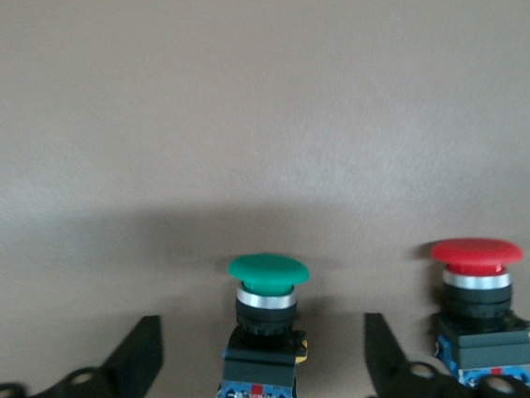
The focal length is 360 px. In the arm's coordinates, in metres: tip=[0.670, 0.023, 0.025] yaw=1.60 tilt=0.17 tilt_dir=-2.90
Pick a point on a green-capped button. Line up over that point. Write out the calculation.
Green-capped button: at (265, 326)
Spot straight below the gripper: (262, 322)
Gap right in the image ≈ 0.001 m
Gap up in the image ≈ -0.002 m
Image right, in the arm's axes = (cos(yaw), sin(yaw)) = (cos(1.60), sin(1.60)) = (-0.029, 1.000)
Image up, in the arm's axes = (-sin(yaw), cos(yaw)) = (-1.000, -0.029)
Move = gap right · image right + gap up · image up = 0.001 · (-0.029, 1.000) + (-0.002) · (-1.000, -0.029) = (0.002, 0.001) m
New position = tip + move = (0.670, 0.023) + (0.002, 0.001) = (0.672, 0.024) m
Length of the move = √(0.002² + 0.001²) = 0.002 m
Lined up before the move (within 0.02 m)? 0.002 < 0.02, so yes
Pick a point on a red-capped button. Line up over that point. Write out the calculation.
Red-capped button: at (477, 302)
Spot straight below the gripper: (262, 322)
Gap right in the image ≈ 0.095 m
Gap up in the image ≈ 0.008 m
Image right, in the arm's axes = (cos(yaw), sin(yaw)) = (cos(1.60), sin(1.60)) = (-0.029, 1.000)
Image up, in the arm's axes = (-sin(yaw), cos(yaw)) = (-1.000, -0.029)
Move = gap right · image right + gap up · image up = 0.095 · (-0.029, 1.000) + 0.008 · (-1.000, -0.029) = (-0.011, 0.095) m
New position = tip + move = (0.670, 0.023) + (-0.011, 0.095) = (0.659, 0.118) m
Length of the move = √((-0.011)² + 0.095²) = 0.096 m
Lined up before the move (within 0.02 m)? 0.096 ≥ 0.02, so no
